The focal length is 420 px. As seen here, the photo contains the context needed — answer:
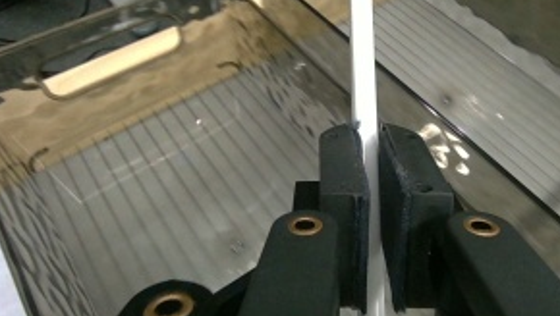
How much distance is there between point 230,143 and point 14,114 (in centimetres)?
12.2

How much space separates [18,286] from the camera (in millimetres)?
156

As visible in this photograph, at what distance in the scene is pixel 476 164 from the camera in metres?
0.188

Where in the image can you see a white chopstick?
(364, 37)

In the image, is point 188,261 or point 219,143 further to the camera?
point 219,143

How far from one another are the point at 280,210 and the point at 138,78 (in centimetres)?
12.8

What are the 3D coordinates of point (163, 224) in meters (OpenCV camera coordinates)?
(-0.066, 0.038, 0.253)

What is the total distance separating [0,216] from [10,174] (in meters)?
0.060

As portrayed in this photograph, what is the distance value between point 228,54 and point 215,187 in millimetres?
101

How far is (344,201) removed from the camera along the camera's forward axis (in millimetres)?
77

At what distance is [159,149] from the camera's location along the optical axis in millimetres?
280

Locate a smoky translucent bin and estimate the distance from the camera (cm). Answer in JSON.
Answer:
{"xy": [6, 128], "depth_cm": 25.8}

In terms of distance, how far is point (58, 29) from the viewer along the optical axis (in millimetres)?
238

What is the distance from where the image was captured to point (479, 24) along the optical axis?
1.069 feet

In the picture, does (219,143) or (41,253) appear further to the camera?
(219,143)

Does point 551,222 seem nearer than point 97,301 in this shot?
Yes

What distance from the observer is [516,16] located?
0.295 meters

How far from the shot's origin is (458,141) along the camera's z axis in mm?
189

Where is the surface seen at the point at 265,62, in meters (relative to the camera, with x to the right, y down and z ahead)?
(-0.009, -0.062, 0.271)
